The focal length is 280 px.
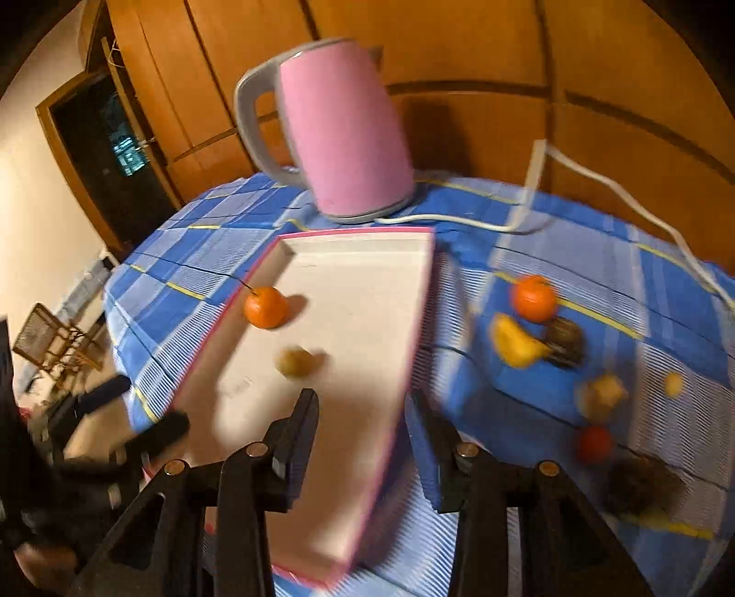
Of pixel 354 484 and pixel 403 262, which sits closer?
pixel 354 484

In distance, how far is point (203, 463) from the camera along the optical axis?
7.25 inches

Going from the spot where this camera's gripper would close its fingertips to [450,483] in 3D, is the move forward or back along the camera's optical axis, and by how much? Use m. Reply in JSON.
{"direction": "back", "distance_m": 0.062}

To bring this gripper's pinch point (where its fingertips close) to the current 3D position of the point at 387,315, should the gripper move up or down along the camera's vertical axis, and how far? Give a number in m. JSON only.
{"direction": "up", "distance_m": 0.041}

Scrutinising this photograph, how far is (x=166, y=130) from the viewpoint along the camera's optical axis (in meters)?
0.779

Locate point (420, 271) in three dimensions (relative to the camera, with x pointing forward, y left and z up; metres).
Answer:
(0.264, -0.055, 0.047)

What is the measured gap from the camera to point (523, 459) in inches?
5.65

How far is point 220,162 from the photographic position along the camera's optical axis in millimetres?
760

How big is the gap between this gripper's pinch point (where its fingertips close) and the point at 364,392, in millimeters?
71

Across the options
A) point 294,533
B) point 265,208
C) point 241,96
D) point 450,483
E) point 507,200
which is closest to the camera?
point 450,483

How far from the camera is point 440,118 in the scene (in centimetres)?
34.5

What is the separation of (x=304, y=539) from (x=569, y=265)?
333 millimetres

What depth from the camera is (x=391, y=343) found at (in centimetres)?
22.1

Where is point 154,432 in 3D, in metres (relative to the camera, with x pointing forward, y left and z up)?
(0.106, 0.106, -0.056)

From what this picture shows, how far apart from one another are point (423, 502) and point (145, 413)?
0.291 m

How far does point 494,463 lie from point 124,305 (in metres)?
0.638

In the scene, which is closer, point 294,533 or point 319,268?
point 294,533

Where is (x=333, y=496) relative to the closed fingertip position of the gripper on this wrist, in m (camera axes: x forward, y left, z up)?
(0.025, 0.019, -0.075)

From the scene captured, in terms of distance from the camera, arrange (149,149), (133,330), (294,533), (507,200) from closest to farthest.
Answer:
1. (294,533)
2. (507,200)
3. (133,330)
4. (149,149)

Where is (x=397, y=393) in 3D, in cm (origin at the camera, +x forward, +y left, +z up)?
(16.5, -2.1, -4.3)

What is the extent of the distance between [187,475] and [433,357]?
0.172 metres

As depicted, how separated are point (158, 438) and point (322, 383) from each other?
0.422 feet

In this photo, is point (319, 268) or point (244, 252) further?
point (244, 252)

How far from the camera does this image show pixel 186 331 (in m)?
0.304

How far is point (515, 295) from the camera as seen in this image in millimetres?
203

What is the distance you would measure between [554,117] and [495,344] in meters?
0.339

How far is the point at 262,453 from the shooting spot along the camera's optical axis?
0.074m
